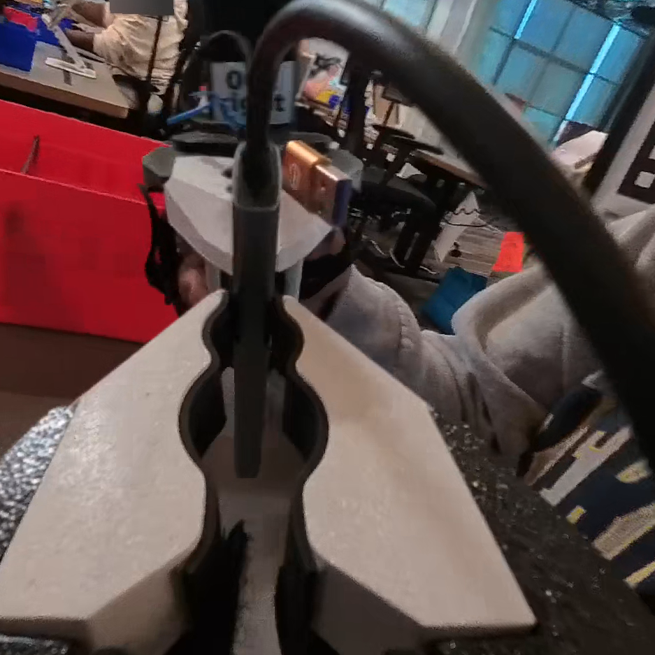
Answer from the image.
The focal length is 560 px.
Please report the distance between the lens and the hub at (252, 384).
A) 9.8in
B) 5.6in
B)
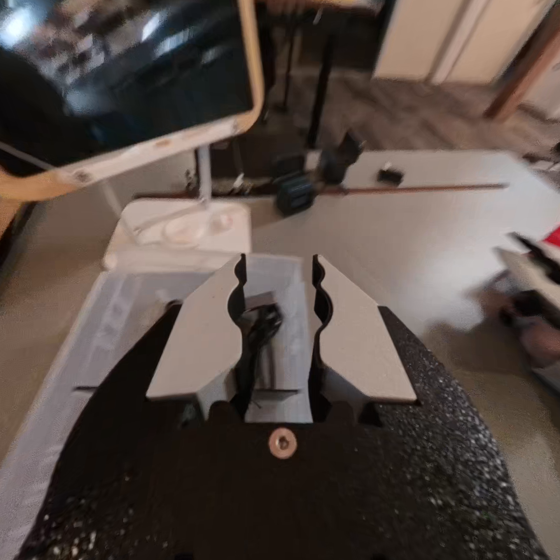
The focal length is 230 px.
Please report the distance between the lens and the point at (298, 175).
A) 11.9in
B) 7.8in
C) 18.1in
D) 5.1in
C)
